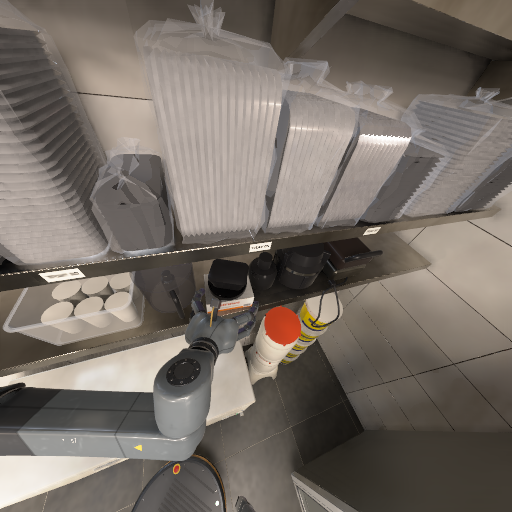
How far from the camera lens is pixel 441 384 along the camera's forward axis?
3.501ft

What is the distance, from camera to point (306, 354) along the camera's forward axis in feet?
6.90

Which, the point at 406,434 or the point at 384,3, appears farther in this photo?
the point at 406,434

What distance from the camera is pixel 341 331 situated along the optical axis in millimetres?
1809

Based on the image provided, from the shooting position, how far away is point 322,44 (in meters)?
0.45

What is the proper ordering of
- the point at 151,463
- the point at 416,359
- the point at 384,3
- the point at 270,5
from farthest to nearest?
1. the point at 151,463
2. the point at 416,359
3. the point at 270,5
4. the point at 384,3

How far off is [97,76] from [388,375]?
2.10 m

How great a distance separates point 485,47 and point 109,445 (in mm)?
1177

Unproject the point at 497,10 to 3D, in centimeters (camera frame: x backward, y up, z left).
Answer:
(-25.0, 33.7, -33.1)

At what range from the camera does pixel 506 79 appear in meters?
0.58

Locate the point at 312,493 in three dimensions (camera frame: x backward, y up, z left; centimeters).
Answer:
(-105.8, -137.8, -32.8)

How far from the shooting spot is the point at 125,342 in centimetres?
58.6

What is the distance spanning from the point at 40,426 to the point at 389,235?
151.3 cm

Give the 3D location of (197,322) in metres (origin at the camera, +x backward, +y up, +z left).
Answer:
(-0.393, -0.143, 0.126)

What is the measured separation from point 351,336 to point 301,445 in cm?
103.3

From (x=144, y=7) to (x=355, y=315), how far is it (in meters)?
1.94

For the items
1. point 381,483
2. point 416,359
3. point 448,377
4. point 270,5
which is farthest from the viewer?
point 416,359

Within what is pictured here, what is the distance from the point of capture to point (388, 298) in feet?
4.25

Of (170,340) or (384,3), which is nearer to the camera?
(384,3)

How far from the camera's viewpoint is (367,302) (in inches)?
57.81

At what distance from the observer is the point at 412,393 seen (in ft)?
4.05

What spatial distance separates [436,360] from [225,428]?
1691 millimetres

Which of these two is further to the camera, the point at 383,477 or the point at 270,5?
the point at 383,477
